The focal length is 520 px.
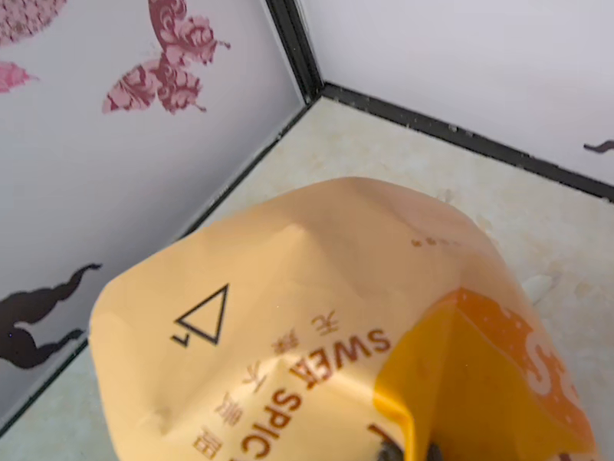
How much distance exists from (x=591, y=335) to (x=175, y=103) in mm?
579

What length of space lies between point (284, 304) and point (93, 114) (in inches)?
24.53

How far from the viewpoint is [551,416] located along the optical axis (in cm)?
9.4

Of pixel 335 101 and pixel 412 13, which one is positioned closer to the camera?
pixel 412 13

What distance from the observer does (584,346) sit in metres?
0.48

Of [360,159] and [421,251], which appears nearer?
[421,251]

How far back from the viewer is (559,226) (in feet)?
1.84

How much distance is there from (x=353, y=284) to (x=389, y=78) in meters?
0.69

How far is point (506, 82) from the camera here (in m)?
0.60

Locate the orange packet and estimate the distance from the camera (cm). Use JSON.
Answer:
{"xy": [252, 380], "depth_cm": 9.9}

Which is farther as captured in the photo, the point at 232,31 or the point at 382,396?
the point at 232,31

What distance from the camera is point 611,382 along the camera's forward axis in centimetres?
45.8

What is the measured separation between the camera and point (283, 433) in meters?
0.10

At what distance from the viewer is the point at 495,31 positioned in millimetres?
563

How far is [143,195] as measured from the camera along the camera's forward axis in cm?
75.2

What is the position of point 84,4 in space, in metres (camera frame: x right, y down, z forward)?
(-0.236, -0.234, 0.606)

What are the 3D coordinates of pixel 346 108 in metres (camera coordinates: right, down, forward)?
(0.064, -0.178, 0.790)

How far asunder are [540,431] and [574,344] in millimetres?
461
